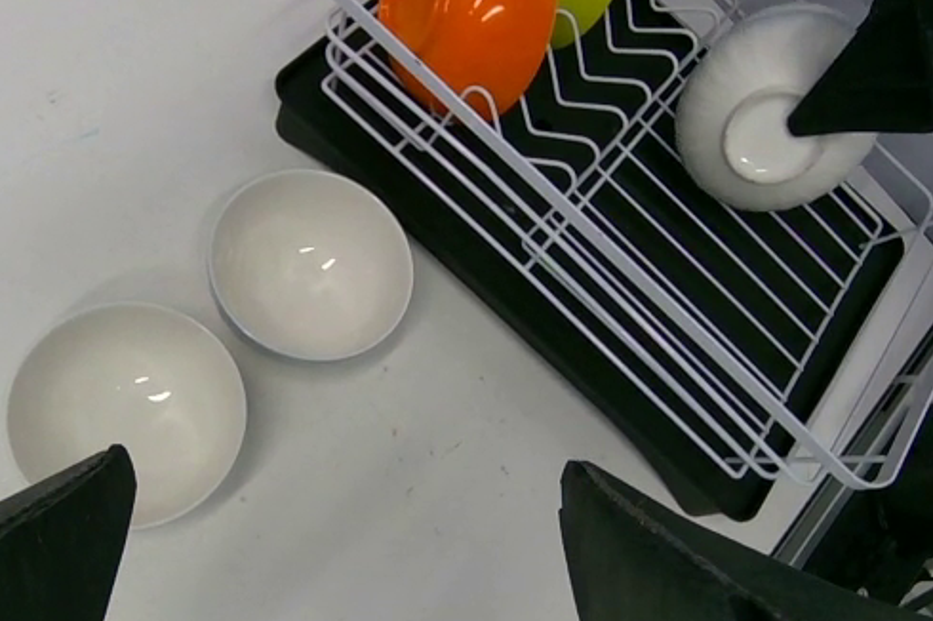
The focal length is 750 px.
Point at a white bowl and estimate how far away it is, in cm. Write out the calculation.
Position in the image: (134, 374)
Opposite edges: (24, 362), (237, 455)
Size in pixels = √((237 - 24)² + (455 - 362)²) = 232 px
Physical size ≈ 11.6 cm
Distance = focal length × physical size / size in pixels = 750 × 11.6 / 232 = 37.5 cm
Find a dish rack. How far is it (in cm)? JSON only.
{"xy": [716, 303], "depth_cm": 50.4}
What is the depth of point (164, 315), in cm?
39.6
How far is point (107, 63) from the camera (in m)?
0.485
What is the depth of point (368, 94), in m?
0.443
